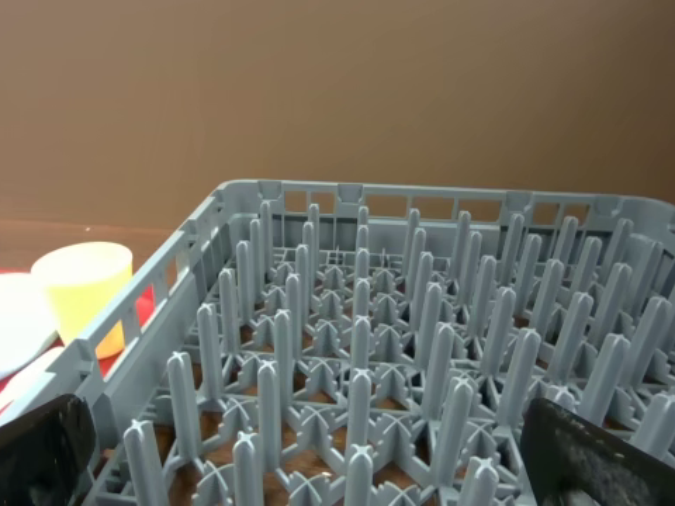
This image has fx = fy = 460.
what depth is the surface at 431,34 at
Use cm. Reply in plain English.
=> The z-distance from the camera to the surface at 431,34 is 54 cm.
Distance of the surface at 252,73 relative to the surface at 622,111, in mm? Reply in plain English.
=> The straight-line distance between the surface at 622,111 and the surface at 252,73 is 448 mm.
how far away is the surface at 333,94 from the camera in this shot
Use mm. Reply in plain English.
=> Seen from the camera, the surface at 333,94 lies at a depth of 567 mm.
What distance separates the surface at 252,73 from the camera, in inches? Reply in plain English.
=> From where the picture was taken, the surface at 252,73 is about 22 in away.
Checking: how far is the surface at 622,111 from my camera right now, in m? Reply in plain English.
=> The z-distance from the camera to the surface at 622,111 is 0.57 m.
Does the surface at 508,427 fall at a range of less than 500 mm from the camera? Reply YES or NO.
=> YES.
